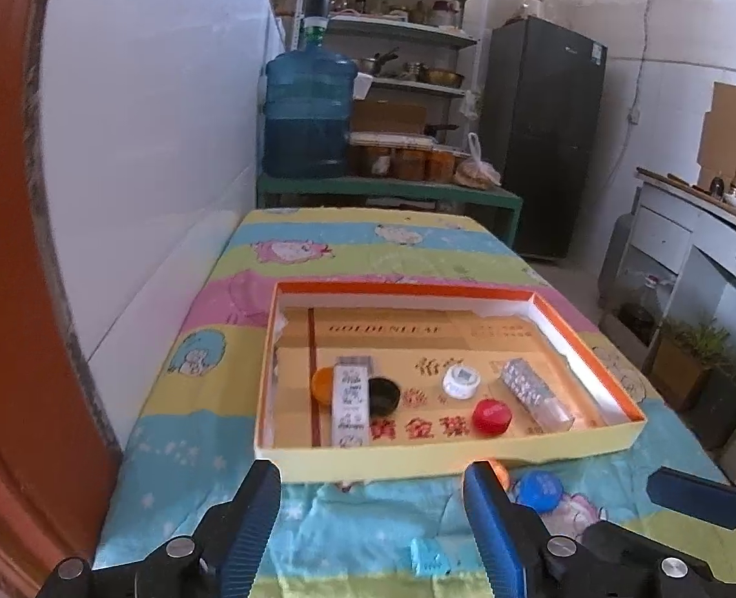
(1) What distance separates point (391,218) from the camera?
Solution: Somewhere near 80.5 cm.
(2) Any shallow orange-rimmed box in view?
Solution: Yes
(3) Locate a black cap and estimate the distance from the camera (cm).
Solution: (384,394), 29.4 cm
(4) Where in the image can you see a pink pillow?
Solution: I'd need a view that shows the pink pillow, and this one doesn't.
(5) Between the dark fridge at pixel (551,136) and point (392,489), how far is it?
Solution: It's about 226.1 cm.
